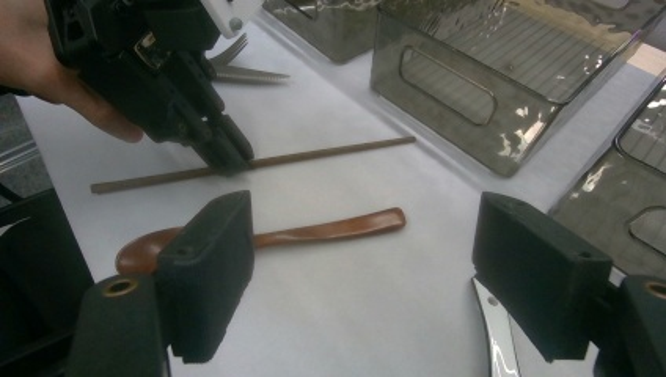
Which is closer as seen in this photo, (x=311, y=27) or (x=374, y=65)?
(x=374, y=65)

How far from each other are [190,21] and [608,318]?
0.604ft

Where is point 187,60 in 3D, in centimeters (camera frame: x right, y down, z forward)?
(-9.2, -8.2, 21.7)

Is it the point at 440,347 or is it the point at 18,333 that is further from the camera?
the point at 18,333

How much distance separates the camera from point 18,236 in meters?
0.317

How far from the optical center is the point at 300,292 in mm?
212

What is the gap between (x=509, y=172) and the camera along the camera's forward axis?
0.841 ft

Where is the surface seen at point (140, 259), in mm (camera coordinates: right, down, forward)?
(-113, 42, 199)

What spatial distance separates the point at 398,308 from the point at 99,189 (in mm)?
230

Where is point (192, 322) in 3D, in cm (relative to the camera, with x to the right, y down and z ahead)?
(-2.7, 2.6, 6.6)

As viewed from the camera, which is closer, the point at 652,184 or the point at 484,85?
the point at 652,184

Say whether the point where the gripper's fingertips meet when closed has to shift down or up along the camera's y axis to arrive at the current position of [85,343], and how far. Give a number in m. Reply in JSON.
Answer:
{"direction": "down", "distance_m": 0.016}

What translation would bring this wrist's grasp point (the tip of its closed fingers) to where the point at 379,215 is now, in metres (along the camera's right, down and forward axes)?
(0.023, 0.012, 0.124)

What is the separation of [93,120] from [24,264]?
0.184 meters

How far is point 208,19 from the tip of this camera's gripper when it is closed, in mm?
119

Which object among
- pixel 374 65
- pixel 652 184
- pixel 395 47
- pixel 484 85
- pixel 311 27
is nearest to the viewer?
pixel 652 184

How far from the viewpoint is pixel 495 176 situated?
265 millimetres

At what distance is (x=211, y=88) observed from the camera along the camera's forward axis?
23.7 centimetres

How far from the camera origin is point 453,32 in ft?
1.213

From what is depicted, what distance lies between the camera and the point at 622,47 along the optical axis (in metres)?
0.237

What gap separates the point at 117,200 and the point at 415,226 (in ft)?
0.713

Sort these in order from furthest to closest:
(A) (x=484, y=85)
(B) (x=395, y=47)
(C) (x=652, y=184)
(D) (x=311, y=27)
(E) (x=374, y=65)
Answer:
(D) (x=311, y=27) → (E) (x=374, y=65) → (B) (x=395, y=47) → (A) (x=484, y=85) → (C) (x=652, y=184)

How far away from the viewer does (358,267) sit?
0.221 metres

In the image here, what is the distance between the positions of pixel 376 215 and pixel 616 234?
146 mm

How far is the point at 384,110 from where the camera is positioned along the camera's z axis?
1.005 ft

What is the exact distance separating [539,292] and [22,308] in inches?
13.11

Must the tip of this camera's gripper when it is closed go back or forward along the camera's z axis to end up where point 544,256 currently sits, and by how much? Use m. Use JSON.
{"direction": "back", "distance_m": 0.038}
